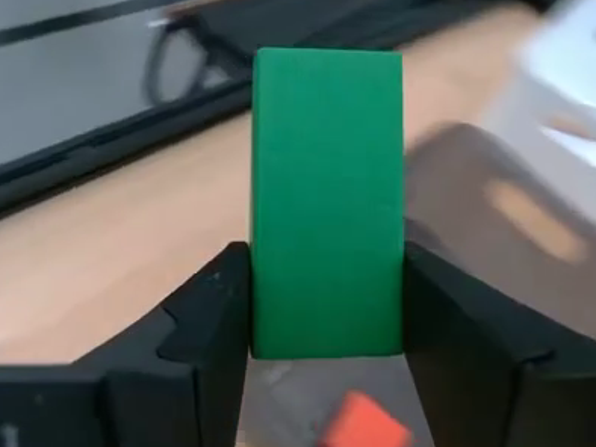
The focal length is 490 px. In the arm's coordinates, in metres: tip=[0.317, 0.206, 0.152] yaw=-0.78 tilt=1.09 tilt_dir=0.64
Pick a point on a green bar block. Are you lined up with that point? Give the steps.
Green bar block: pixel (325, 198)
Going straight down, the gripper lands at: (318, 272)
Offset right in the image ~ -0.007 m
Offset up in the image ~ 0.001 m
Image right, in the arm's axes = (cos(yaw), sin(yaw)) = (cos(-0.78), sin(-0.78)) = (0.711, -0.703)
Image up, in the arm's axes = (-sin(yaw), cos(yaw)) = (0.703, 0.711)
Move = offset right * image right + offset up * image up = -0.007 * (0.711, -0.703) + 0.001 * (0.703, 0.711) = (-0.004, 0.006) m
New position = tip + move = (0.317, 0.206) + (-0.004, 0.006) = (0.313, 0.212) m
Length of the move = sqrt((-0.004)**2 + 0.006**2) = 0.007 m
Lined up (within 0.02 m)? 0.007 < 0.02, so yes
